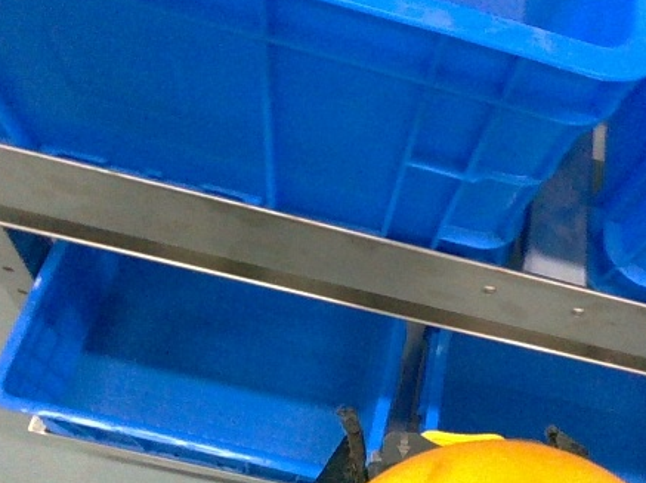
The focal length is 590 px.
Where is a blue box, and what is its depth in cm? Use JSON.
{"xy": [212, 398], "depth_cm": 79.2}
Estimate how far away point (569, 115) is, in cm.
21.9
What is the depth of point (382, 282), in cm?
35.7
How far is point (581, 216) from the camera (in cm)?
34.3
